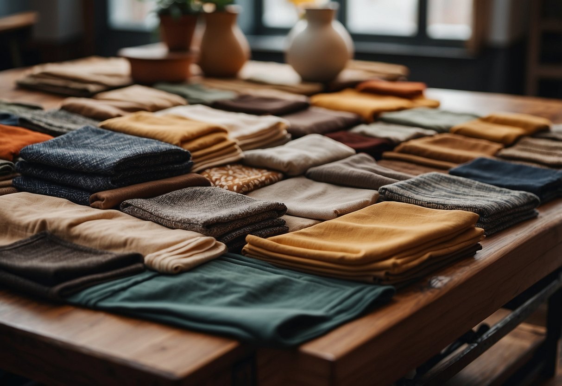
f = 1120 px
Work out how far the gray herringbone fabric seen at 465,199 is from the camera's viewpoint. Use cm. 160.7
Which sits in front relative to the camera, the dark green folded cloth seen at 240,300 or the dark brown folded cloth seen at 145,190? dark green folded cloth
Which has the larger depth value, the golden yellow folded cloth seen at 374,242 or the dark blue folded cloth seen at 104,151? dark blue folded cloth
